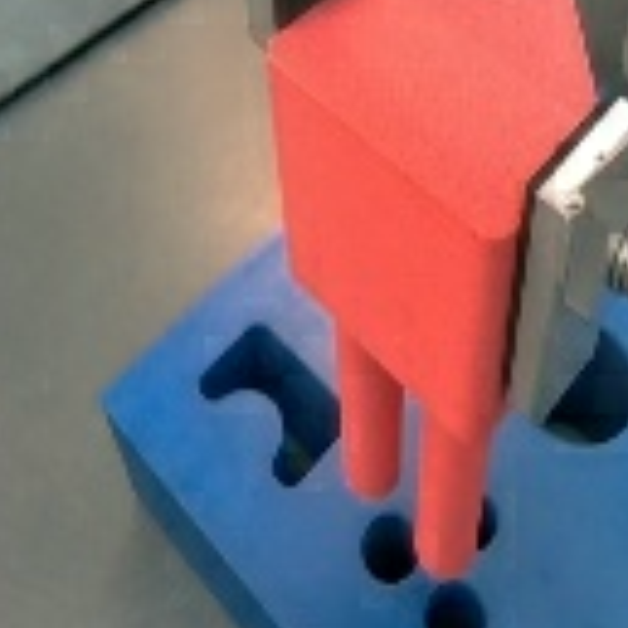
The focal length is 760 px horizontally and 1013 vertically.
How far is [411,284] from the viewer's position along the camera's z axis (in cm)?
12.8

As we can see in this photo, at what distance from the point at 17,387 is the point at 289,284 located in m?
0.136

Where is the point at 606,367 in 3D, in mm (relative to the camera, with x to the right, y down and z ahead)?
(111, 15, 281)

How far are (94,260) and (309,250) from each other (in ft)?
0.847

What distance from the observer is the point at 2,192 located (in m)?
0.413

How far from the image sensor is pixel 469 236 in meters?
0.112

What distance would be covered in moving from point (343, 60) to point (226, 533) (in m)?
0.146

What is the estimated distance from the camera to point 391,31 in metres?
0.134

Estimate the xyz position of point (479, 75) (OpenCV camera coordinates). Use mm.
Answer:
(28, -29, 127)

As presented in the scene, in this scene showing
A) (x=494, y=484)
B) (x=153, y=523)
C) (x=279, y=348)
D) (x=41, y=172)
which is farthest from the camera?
(x=41, y=172)

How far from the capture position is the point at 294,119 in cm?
13.3

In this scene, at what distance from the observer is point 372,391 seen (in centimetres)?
17.2

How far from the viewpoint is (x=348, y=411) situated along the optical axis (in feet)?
0.593

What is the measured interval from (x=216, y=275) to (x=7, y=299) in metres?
0.099

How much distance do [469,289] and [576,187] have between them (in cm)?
2.0

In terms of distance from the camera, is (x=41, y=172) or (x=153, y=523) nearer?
(x=153, y=523)

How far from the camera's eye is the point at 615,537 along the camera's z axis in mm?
231

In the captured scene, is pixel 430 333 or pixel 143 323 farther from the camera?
pixel 143 323

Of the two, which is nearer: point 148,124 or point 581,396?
point 581,396

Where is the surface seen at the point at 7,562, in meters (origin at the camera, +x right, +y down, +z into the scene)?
(-0.120, 0.074, 0.304)

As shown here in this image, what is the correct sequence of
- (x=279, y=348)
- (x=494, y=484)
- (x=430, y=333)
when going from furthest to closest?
(x=279, y=348)
(x=494, y=484)
(x=430, y=333)

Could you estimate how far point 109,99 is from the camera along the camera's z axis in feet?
1.463

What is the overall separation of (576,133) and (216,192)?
11.83 inches
